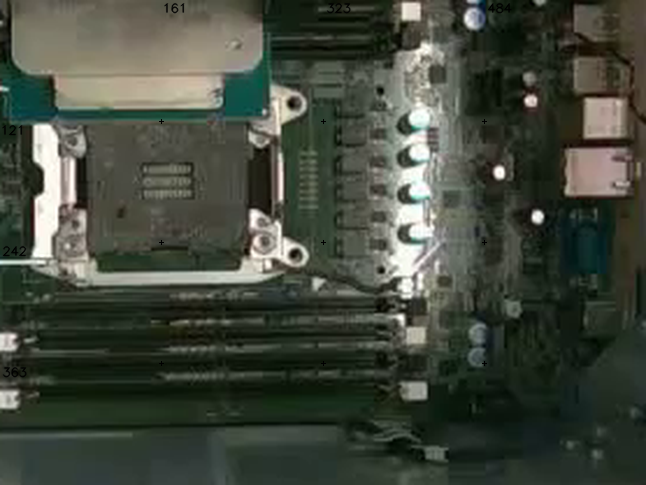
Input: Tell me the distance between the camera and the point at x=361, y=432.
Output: approx. 13.6 inches
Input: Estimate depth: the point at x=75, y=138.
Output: approx. 13.0 inches
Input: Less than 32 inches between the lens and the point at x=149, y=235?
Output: yes
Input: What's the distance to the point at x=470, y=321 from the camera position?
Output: approx. 14.1 inches
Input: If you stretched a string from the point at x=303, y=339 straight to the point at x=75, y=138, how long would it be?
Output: approx. 4.4 inches
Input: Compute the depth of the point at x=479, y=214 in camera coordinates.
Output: approx. 14.1 inches
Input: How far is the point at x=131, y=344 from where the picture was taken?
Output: approx. 13.2 inches
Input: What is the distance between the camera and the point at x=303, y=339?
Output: approx. 13.6 inches
